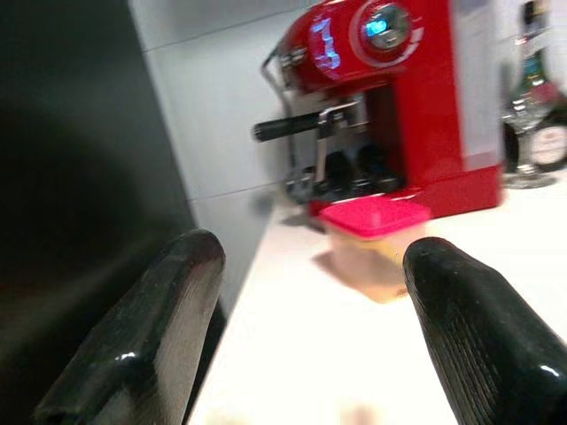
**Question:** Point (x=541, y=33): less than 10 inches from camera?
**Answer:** No

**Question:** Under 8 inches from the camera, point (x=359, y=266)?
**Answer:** No

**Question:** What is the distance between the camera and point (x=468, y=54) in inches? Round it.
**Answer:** 16

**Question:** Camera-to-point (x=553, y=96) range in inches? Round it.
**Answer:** 20

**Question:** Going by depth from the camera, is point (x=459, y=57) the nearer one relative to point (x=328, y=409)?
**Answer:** No

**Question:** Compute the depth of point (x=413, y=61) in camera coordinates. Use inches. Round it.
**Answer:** 16

